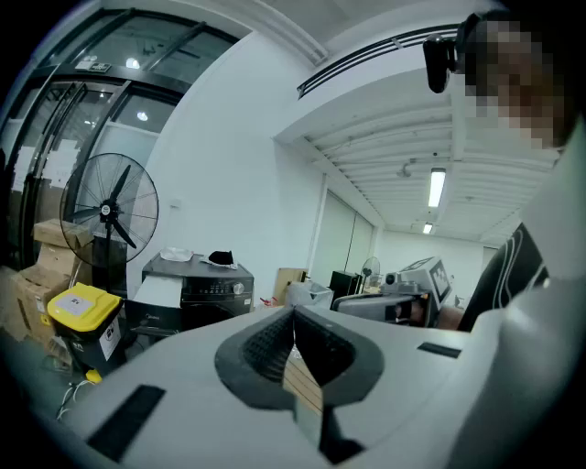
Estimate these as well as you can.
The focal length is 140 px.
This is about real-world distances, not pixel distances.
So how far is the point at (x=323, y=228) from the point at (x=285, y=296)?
I'd say 1.44 meters.
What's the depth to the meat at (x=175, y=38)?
I can't find the meat in this picture.
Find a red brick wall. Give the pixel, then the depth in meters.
No red brick wall in view, so I can't say.
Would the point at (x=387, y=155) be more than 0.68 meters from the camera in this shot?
Yep.
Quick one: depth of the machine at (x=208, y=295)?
Estimated at 0.62 meters.
